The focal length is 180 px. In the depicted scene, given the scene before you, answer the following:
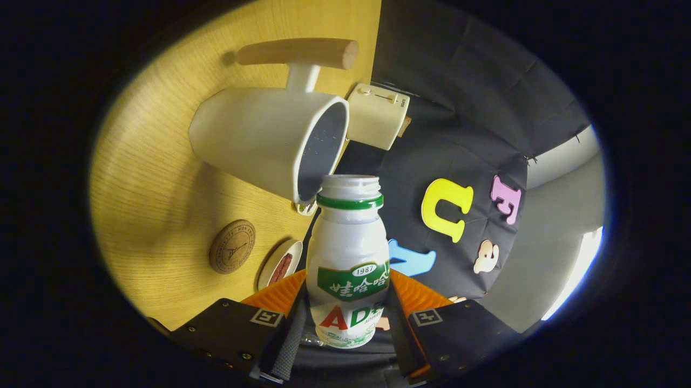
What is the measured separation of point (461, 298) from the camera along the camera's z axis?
0.75m

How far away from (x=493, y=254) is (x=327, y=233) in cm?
120.6

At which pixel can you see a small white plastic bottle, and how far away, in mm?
(348, 258), 91 mm

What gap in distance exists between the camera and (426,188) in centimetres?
80.6

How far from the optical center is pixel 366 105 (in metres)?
0.40

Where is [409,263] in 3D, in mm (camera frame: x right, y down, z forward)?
(286, 345, 762)

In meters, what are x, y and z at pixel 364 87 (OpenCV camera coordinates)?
(0.043, -0.379, 0.415)

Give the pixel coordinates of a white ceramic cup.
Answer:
(259, 139)

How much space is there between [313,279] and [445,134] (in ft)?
3.46

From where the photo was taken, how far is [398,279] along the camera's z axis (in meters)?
0.12

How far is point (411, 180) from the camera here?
0.81m

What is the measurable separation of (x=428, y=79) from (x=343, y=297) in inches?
44.36

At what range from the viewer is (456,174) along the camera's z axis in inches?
32.44

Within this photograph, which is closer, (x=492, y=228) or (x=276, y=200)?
(x=276, y=200)

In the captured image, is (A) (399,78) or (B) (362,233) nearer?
(B) (362,233)

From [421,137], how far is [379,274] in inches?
36.48

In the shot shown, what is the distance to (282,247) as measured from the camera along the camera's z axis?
35.9 centimetres

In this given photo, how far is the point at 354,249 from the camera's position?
0.09 meters

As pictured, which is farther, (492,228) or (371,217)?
(492,228)
